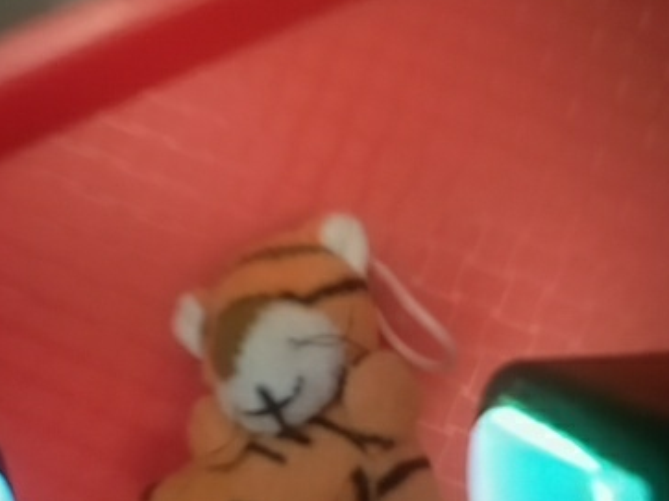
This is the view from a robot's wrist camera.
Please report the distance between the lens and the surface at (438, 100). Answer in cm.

That's 13.1 cm.

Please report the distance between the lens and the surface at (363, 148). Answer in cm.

That's 12.9 cm.

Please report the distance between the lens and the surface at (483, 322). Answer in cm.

That's 12.6 cm.

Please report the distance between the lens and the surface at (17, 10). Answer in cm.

That's 13.4 cm.

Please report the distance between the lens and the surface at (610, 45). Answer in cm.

That's 13.4 cm.

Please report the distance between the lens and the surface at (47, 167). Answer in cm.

That's 12.5 cm.

